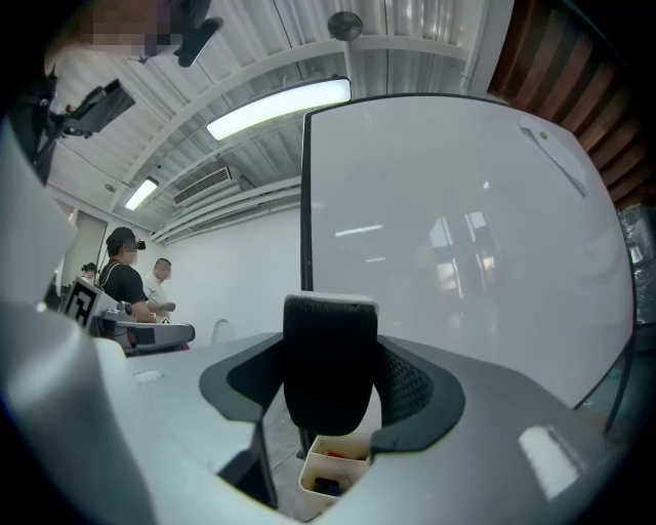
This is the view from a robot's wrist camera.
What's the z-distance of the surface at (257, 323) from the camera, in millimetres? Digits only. 1859
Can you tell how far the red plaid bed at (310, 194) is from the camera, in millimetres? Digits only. no red plaid bed visible
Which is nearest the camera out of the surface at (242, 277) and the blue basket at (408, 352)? no blue basket in view
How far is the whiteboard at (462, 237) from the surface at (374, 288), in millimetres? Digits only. 156
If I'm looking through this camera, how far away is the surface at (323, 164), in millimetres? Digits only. 287
